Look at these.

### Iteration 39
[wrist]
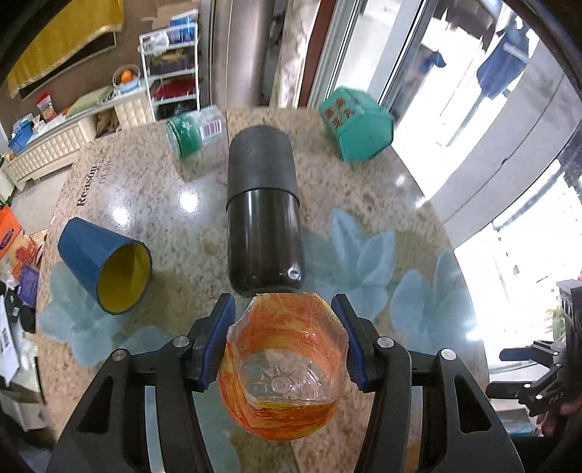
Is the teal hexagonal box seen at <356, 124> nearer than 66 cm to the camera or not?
Yes.

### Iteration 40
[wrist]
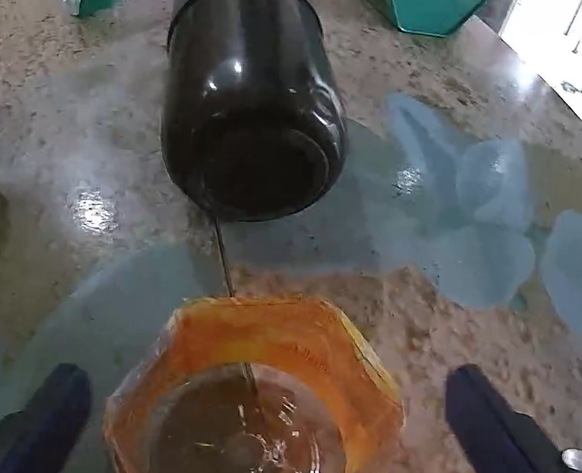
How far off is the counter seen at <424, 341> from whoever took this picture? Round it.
About 15 cm.

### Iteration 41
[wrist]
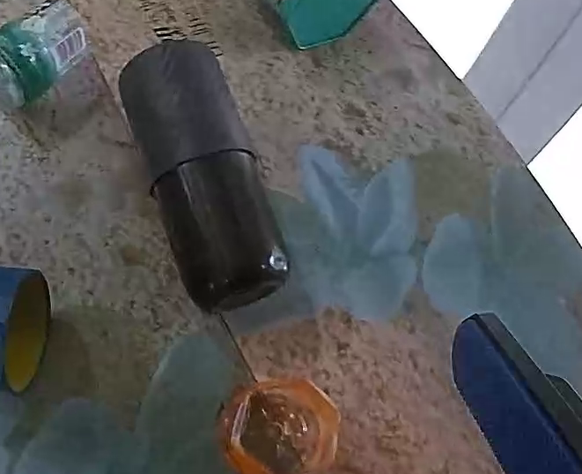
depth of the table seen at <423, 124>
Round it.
About 47 cm.
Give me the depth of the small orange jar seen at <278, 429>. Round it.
About 33 cm.
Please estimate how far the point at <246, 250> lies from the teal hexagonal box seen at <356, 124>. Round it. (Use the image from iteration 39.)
About 23 cm.
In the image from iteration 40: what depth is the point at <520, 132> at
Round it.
About 26 cm.
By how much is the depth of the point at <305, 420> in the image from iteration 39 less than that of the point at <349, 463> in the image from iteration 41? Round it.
27 cm.
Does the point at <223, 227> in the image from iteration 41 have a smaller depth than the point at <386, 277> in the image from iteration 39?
No.
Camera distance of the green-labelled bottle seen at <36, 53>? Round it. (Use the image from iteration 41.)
About 34 cm.
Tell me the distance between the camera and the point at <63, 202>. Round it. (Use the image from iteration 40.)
About 16 cm.
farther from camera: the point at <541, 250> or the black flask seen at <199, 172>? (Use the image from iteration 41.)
The point at <541, 250>.
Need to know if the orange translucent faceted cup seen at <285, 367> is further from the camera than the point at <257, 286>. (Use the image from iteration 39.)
No.
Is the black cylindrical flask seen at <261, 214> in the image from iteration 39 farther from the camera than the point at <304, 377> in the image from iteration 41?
No.
